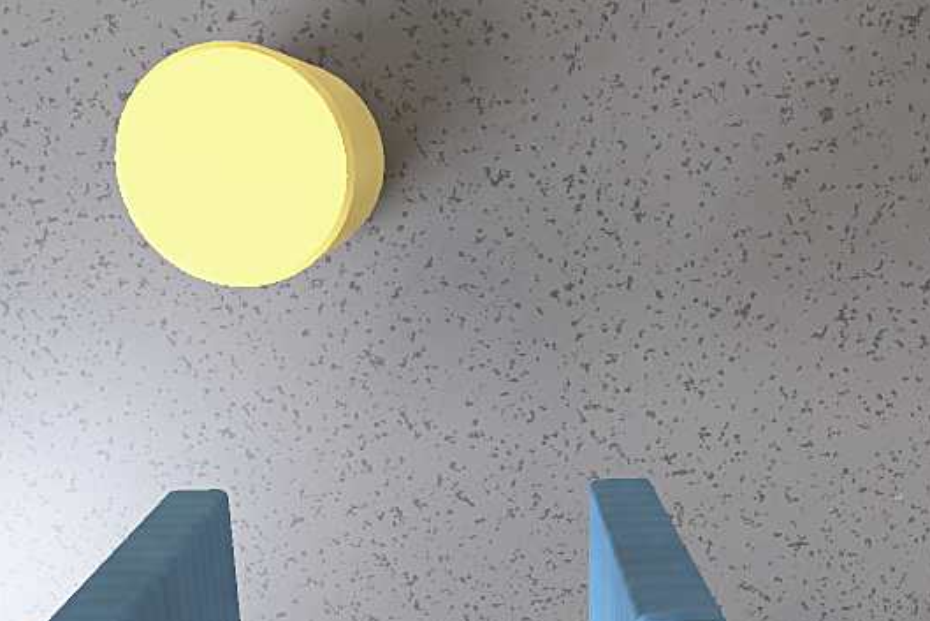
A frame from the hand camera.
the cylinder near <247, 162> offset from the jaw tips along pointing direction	1.4 centimetres
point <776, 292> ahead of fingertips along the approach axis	4.4 centimetres
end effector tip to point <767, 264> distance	8.1 centimetres
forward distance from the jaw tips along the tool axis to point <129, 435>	4.8 centimetres
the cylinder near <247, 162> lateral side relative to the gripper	Left
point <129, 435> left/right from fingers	Left by 5.8 centimetres
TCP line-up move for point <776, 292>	Right by 6.1 centimetres, up by 2.9 centimetres
